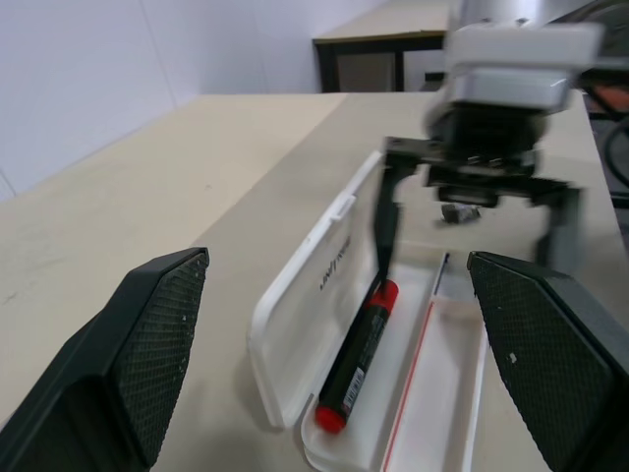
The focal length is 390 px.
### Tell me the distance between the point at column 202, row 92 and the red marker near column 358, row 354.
about 31 in

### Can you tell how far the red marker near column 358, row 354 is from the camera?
about 9 in

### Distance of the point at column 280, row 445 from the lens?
about 8 in

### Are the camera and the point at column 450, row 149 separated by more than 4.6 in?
yes

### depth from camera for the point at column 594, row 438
about 2 in

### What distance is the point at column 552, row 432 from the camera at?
about 3 in

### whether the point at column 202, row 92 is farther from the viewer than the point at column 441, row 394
yes

